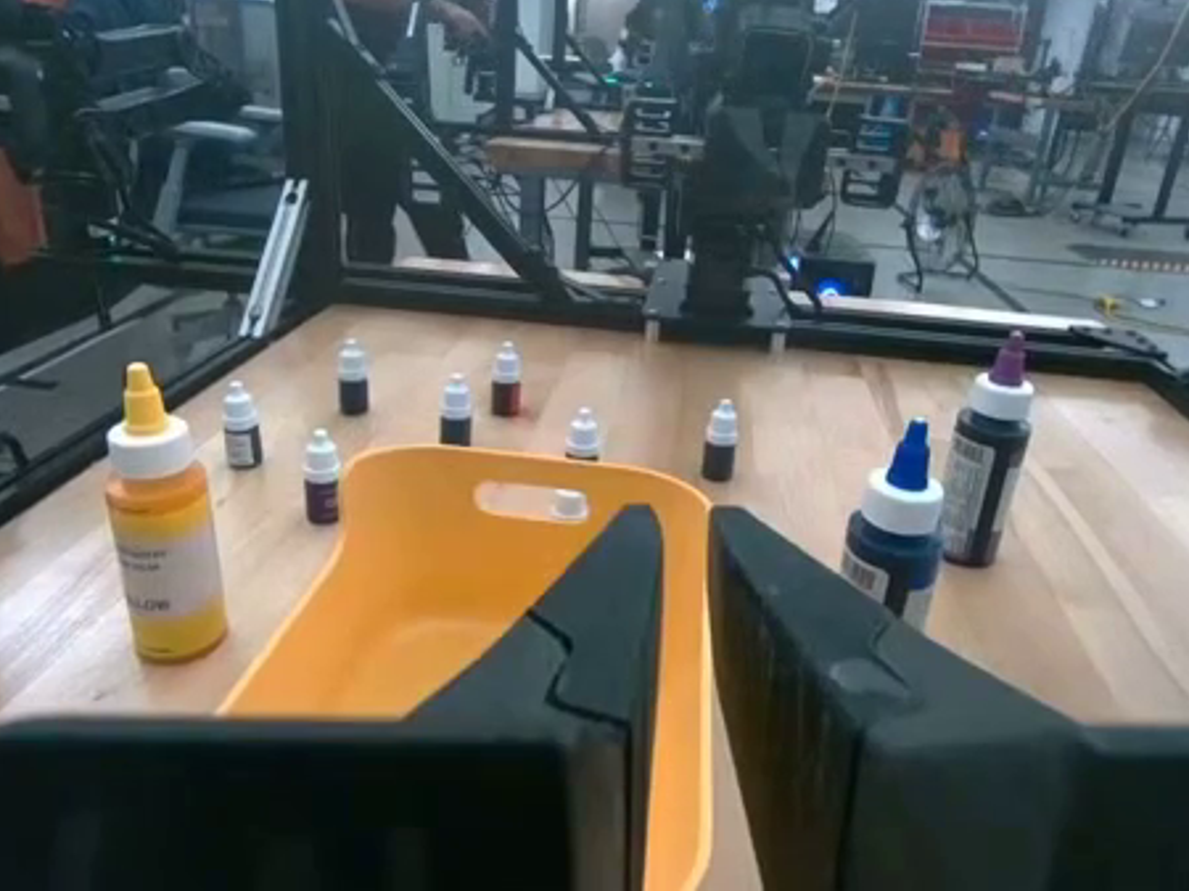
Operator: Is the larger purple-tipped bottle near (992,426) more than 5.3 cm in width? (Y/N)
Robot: N.
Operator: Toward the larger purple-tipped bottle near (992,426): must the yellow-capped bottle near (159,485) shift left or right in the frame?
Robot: Right.
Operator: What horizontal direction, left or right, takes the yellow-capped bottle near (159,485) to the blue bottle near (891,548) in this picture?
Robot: Right.
